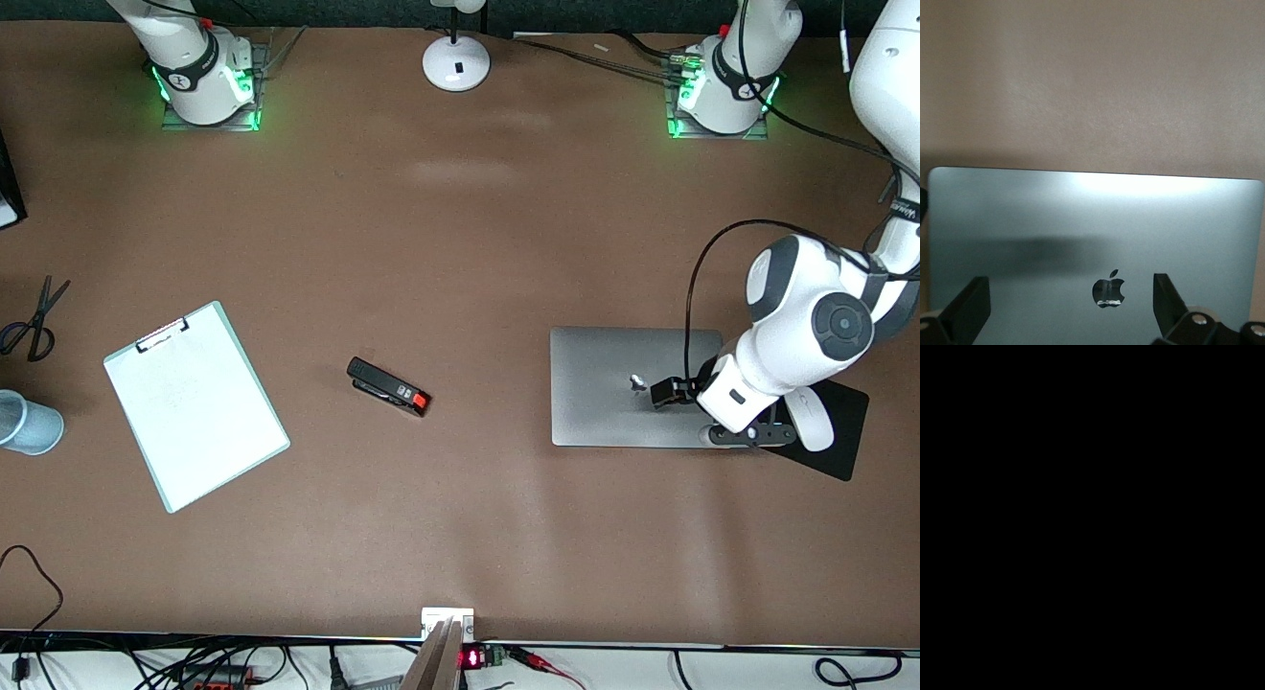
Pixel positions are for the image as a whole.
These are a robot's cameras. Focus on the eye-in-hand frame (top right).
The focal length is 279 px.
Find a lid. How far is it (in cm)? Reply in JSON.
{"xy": [1095, 216], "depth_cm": 24.7}
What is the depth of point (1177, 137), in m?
0.259
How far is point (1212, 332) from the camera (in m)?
0.097
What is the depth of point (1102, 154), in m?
0.249
